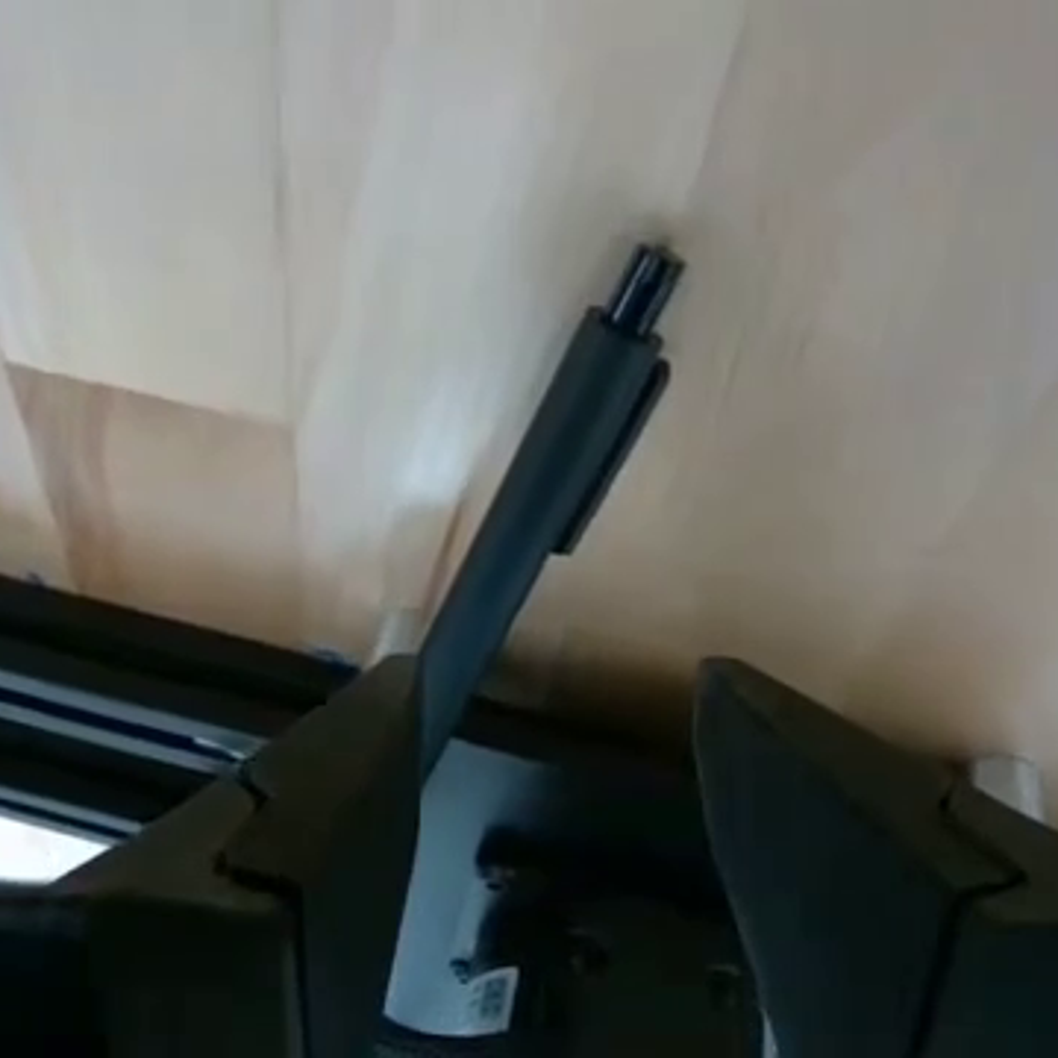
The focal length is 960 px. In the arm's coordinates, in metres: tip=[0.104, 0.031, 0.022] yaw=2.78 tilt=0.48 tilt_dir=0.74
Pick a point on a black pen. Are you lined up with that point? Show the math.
Black pen: at (556, 486)
Going straight down, the gripper lands at: (603, 517)
Gap right in the picture: about -0.007 m
Gap up in the picture: about 0.007 m
Picture right, in the arm's axes = (cos(yaw), sin(yaw)) = (cos(2.78), sin(2.78)) = (-0.935, 0.354)
Picture up, in the arm's axes = (-sin(yaw), cos(yaw)) = (-0.354, -0.935)
Move = gap right * picture right + gap up * picture up = -0.007 * (-0.935, 0.354) + 0.007 * (-0.354, -0.935) = (0.004, -0.009) m
Target = tip + move = (0.104, 0.031) + (0.004, -0.009) = (0.108, 0.022) m
Length of the move = sqrt(0.004^2 + (-0.009)^2) = 0.010 m
Lined up (within 0.02 m)? 0.010 < 0.02, so yes
